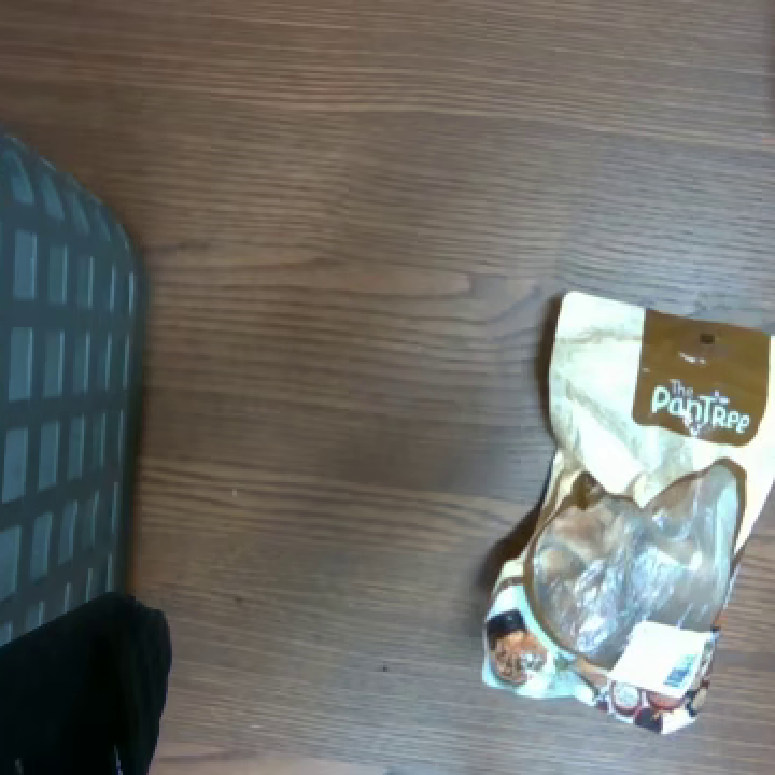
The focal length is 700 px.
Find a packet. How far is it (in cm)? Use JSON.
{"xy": [685, 397], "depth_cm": 35.3}
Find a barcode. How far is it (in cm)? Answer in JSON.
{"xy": [681, 670], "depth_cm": 37.3}
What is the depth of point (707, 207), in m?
0.394
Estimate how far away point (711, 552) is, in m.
0.378
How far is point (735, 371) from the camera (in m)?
0.358
